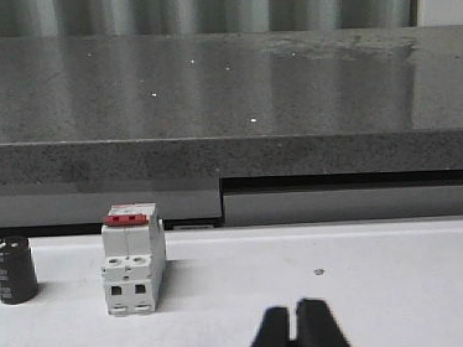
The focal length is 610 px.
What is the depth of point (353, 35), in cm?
102.9
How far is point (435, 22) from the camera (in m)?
1.096
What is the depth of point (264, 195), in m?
0.587
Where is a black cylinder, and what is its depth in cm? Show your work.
Position in the image: (11, 265)
Endpoints: (5, 238), (21, 302)
Span in pixels = sqrt((21 - 5)**2 + (302 - 238)**2) = 66 px
True span ~ 5.1 cm
Depth = focal length * true span / span in pixels = 610 * 5.1 / 66 = 47.1 cm
